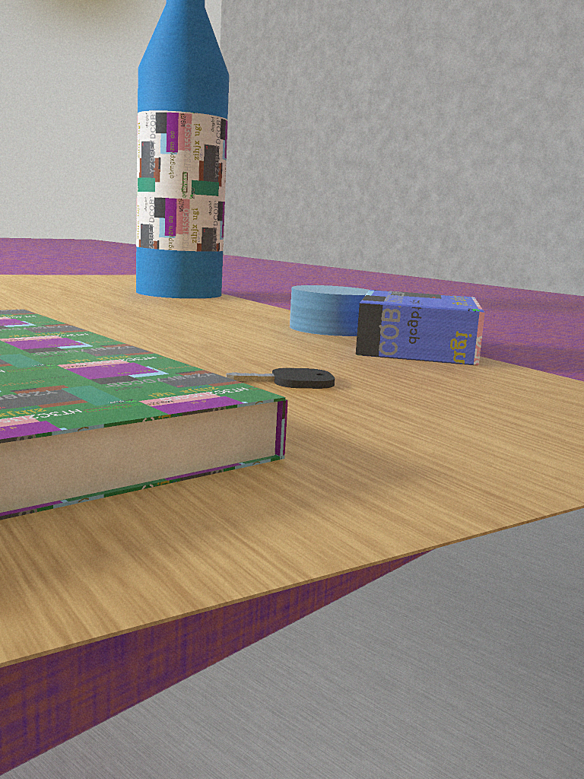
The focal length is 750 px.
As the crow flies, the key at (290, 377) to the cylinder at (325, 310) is 15.4 centimetres.
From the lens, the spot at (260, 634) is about 18.6 centimetres away.
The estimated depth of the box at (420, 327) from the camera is 41.1 centimetres.
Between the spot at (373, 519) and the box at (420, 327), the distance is 23.4 centimetres.
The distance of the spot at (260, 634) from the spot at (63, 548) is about 5.4 centimetres.
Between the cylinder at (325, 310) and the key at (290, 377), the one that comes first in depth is the key.
